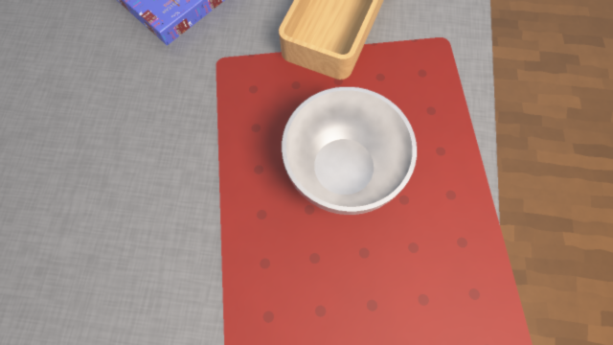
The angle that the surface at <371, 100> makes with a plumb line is 5 deg.
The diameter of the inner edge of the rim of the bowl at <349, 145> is 0.108 meters.
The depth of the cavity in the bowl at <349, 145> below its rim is 0.052 meters.
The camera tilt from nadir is 19 deg.
